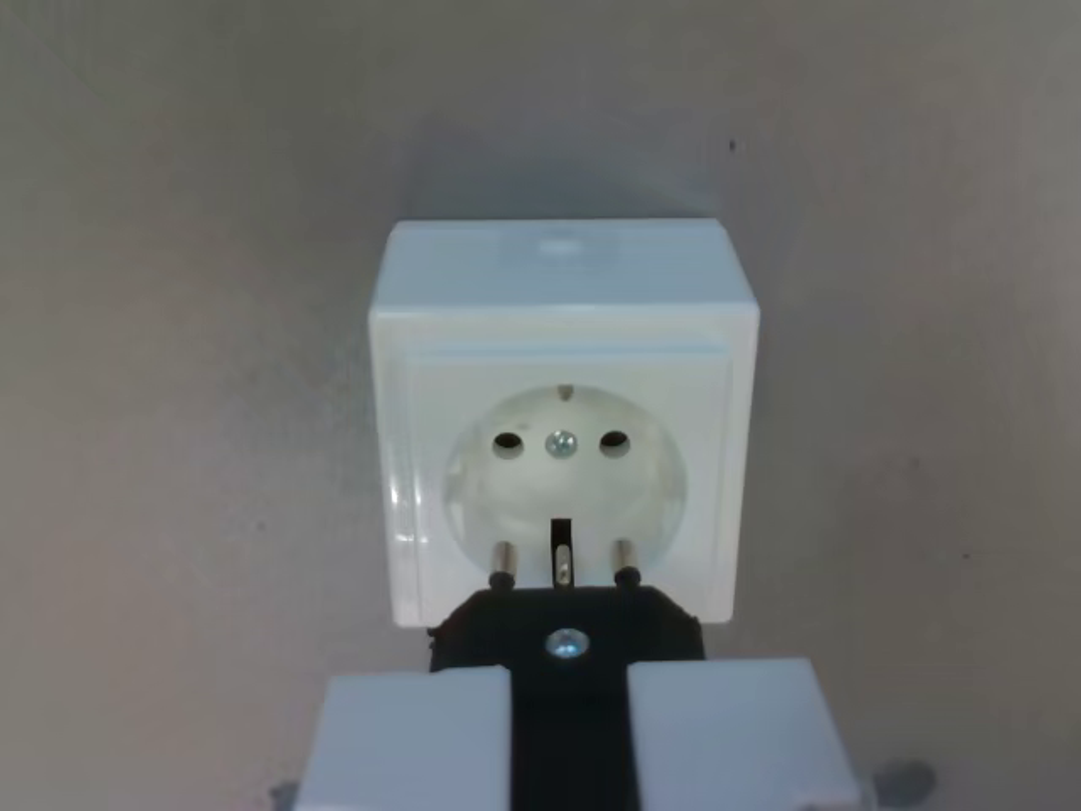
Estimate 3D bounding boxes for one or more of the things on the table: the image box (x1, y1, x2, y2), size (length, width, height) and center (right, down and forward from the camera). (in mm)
1. white power socket: [370, 220, 758, 627]; [58, 58, 52]; [3, 0, 185] mm

